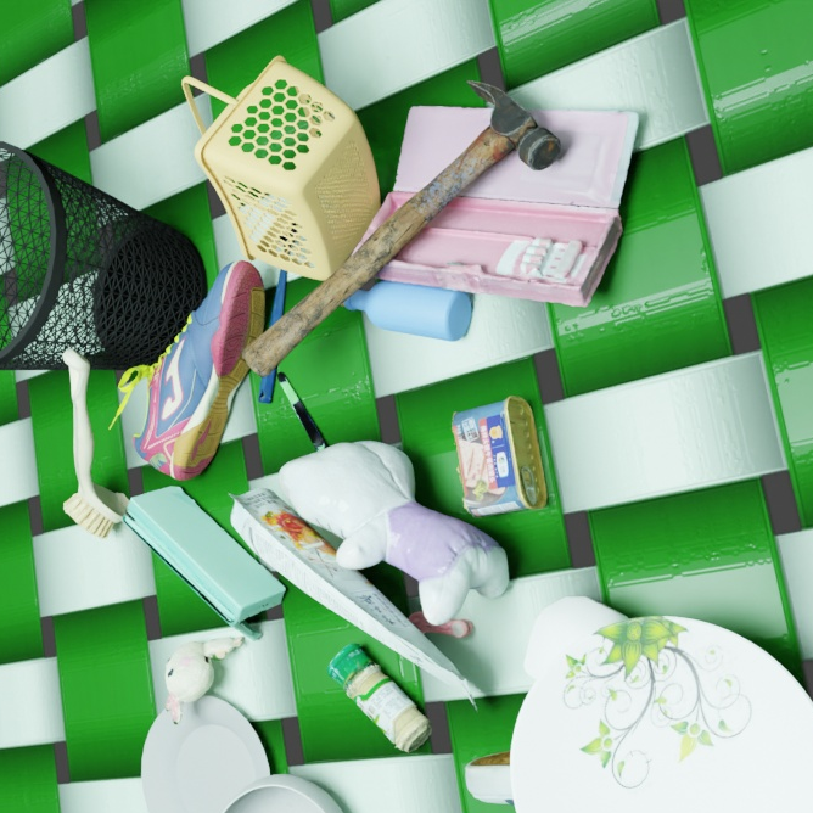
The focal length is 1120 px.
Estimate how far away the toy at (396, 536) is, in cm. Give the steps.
Edge pixels: (293, 459), (456, 616)
Real span across the line of sight ≈ 19.9 cm
Span in the image = √((456 - 293)² + (616 - 459)²) = 226 px
Distance = focal length · real span / span in the image = 1120 · 19.9 / 226 = 98.6 cm
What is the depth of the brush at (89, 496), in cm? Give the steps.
Edge pixels: (89, 364), (89, 534)
Real span across the line of sight ≈ 17.5 cm
Span in the image = 534 - 364 = 170 px
Distance = focal length · real span / span in the image = 1120 · 17.5 / 170 = 115.3 cm
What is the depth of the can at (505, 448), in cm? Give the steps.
Edge pixels: (491, 403), (508, 512)
Real span across the line of sight ≈ 9.6 cm
Span in the image = √((508 - 491)² + (512 - 403)²) = 110 px
Distance = focal length · real span / span in the image = 1120 · 9.6 / 110 = 97.7 cm
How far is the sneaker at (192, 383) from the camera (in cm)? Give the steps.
Edge pixels: (242, 260), (160, 472)
Real span across the line of sight ≈ 23.2 cm
Span in the image = √((242 - 160)² + (472 - 260)²) = 227 px
Distance = focal length · real span / span in the image = 1120 · 23.2 / 227 = 114.5 cm
